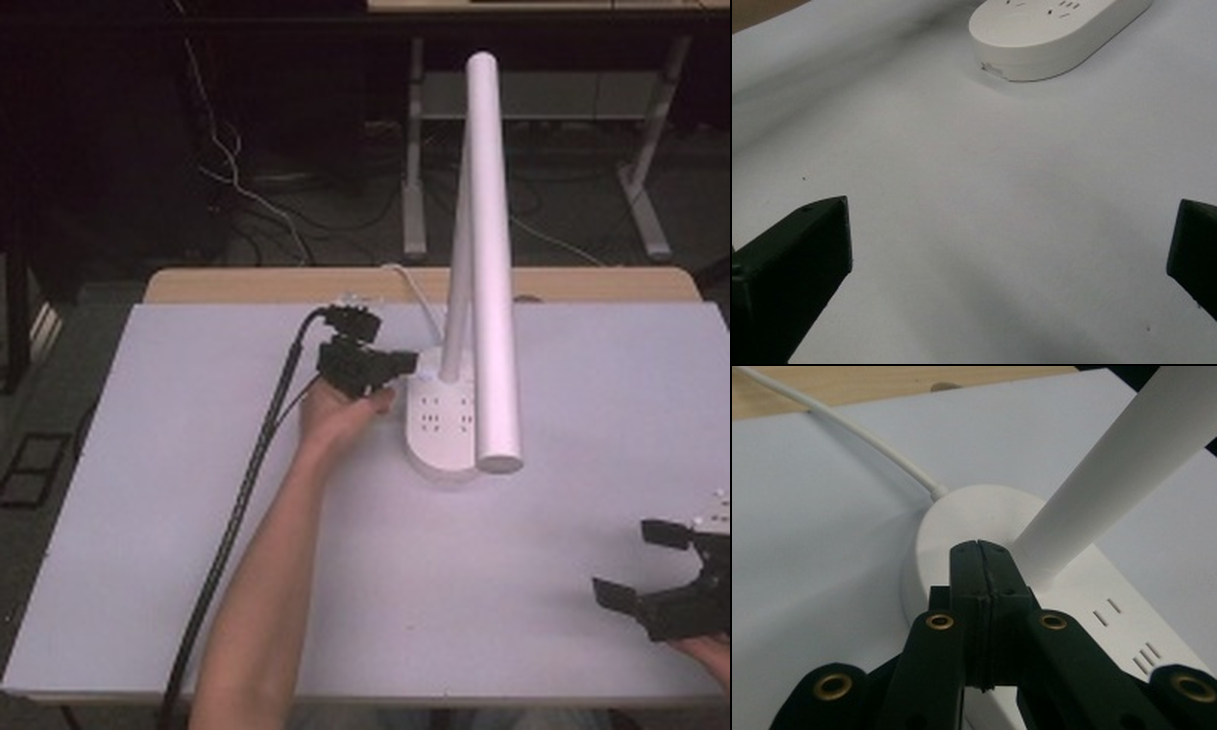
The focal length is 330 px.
the spot at column 982, row 415 depth from viewpoint (millimeters): 266
lens-to-stem at column 1115, row 473 distance (millimeters): 98
the spot at column 852, row 609 range from camera (millimeters): 139
est. distance the stem at column 1115, row 473 to the spot at column 869, row 490 (millimeters): 128
